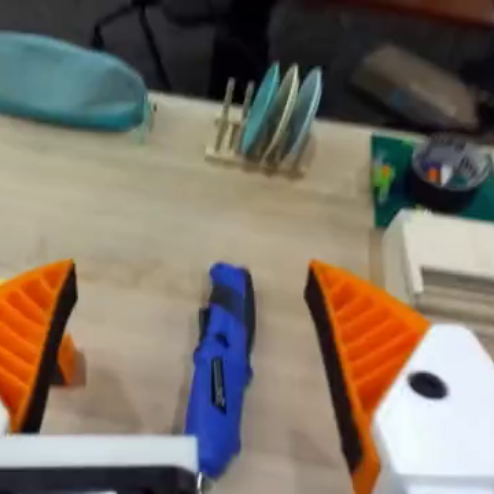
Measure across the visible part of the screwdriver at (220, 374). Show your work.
Physical size ≈ 5.0 cm
Edge pixels: (194, 371), (249, 378)
Size in pixels = √((249 − 194)² + (378 − 371)²) = 55 px
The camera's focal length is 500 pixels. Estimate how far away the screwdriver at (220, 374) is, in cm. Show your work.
Distance = focal length × physical size ÷ size in pixels = 500 × 5.0 ÷ 55 = 45.5 cm
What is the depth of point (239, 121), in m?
0.667
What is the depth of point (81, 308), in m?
0.514
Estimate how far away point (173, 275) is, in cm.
54.3
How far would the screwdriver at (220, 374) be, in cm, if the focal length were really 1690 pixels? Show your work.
Distance = focal length × physical size ÷ size in pixels = 1690 × 5.0 ÷ 55 = 153.6 cm
